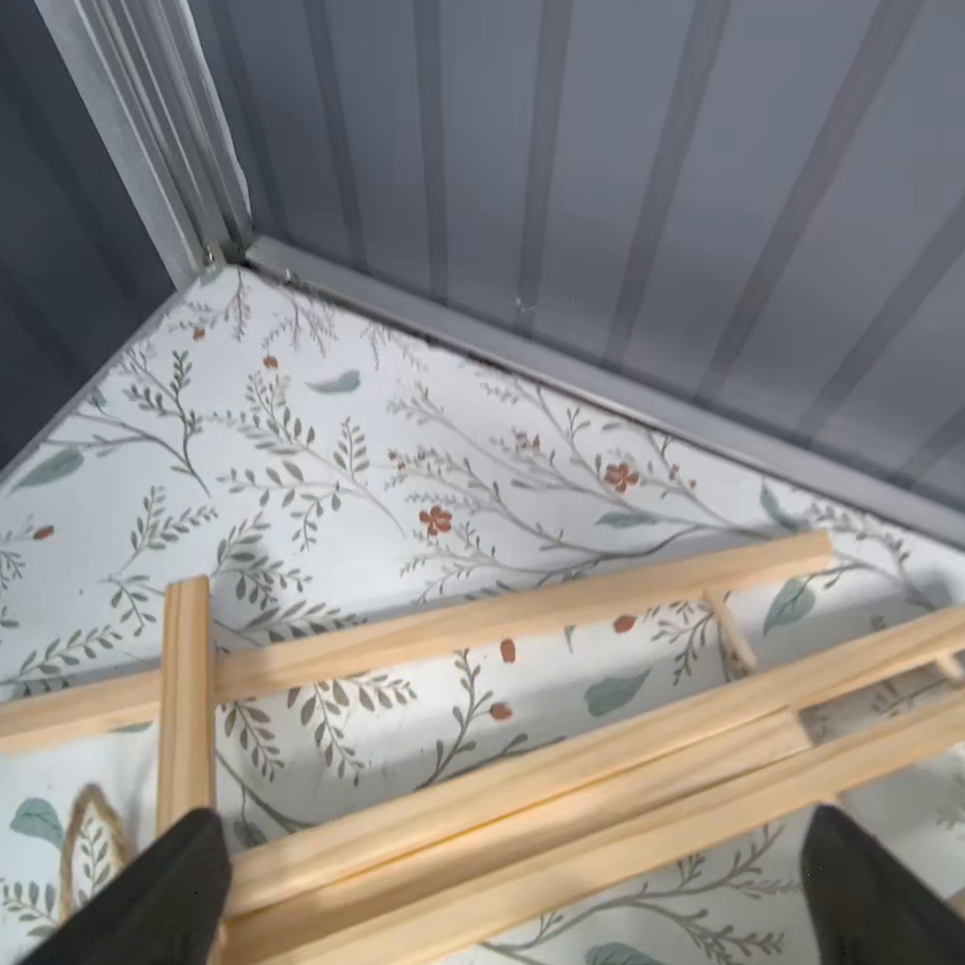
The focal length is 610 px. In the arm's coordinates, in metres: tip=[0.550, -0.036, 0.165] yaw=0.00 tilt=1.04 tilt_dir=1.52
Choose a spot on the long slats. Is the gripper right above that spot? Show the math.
Long slats: pixel (514, 796)
Where the gripper would land: (484, 872)
Error right in the image ≈ 0.011 m
Error up in the image ≈ 0.021 m
Image right, in the arm's axes = (cos(yaw), sin(yaw)) = (cos(0.00), sin(0.00)) = (1.000, 0.000)
Image up, in the arm's axes = (-sin(yaw), cos(yaw)) = (0.000, 1.000)
Move = error right × image right + error up × image up = 0.011 × (1.000, 0.000) + 0.021 × (0.000, 1.000) = (0.011, 0.021) m
Goal = tip + move = (0.550, -0.036) + (0.011, 0.021) = (0.561, -0.015) m
Length of the move = √(0.011² + 0.021²) = 0.024 m
Lined up (within 0.02 m)? 0.024 ≥ 0.02, so no
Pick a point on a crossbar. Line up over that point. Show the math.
Crossbar: pixel (186, 705)
Where the gripper would land: (484, 872)
Error right in the image ≈ -0.099 m
Error up in the image ≈ 0.045 m
Image right, in the arm's axes = (cos(yaw), sin(yaw)) = (cos(0.00), sin(0.00)) = (1.000, 0.000)
Image up, in the arm's axes = (-sin(yaw), cos(yaw)) = (0.000, 1.000)
Move = error right × image right + error up × image up = -0.099 × (1.000, 0.000) + 0.045 × (0.000, 1.000) = (-0.099, 0.045) m
Goal = tip + move = (0.550, -0.036) + (-0.099, 0.045) = (0.451, 0.009) m
Length of the move = √((-0.099)² + 0.045²) = 0.109 m
Lined up already (within 0.02 m)? 0.109 ≥ 0.02, so no
